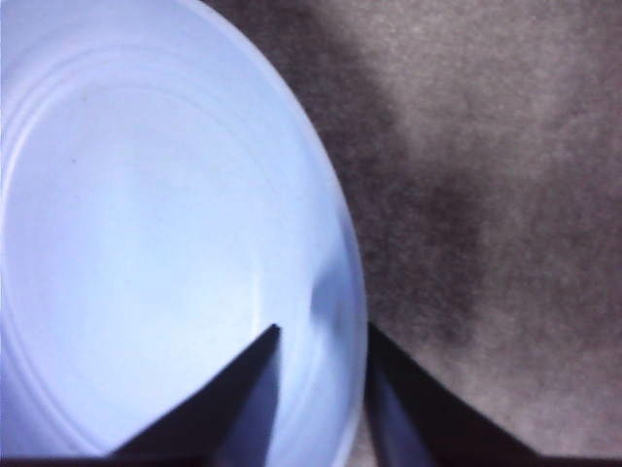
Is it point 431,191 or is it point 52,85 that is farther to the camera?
point 52,85

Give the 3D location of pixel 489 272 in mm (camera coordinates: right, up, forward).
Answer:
(44, -11, 115)

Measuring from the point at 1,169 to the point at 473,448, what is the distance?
6.60 inches

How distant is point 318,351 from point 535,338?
0.186 feet

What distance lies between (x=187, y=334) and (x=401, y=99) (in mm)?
97

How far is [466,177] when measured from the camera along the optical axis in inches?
4.51

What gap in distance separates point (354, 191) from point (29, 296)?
0.398 feet

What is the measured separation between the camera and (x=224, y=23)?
0.118m

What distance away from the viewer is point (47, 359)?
0.514 feet

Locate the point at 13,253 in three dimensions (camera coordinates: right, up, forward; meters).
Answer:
(-0.108, -0.007, 0.156)

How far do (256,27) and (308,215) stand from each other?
0.198ft

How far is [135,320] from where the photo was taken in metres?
0.146

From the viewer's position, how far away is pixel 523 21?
0.345ft

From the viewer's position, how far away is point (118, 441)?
0.493 feet

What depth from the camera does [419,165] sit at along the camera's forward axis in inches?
4.69

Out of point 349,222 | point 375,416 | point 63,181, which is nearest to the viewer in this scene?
point 375,416

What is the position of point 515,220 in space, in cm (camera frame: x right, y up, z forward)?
(4.9, 0.3, 11.1)

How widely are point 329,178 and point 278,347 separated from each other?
0.047 meters

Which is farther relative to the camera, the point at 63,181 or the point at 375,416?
the point at 63,181

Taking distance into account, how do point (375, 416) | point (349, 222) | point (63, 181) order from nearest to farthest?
point (375, 416)
point (349, 222)
point (63, 181)

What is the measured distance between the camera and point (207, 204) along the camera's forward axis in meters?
0.134

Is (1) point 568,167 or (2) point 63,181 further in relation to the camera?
(2) point 63,181

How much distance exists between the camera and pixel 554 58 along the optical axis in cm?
10.4
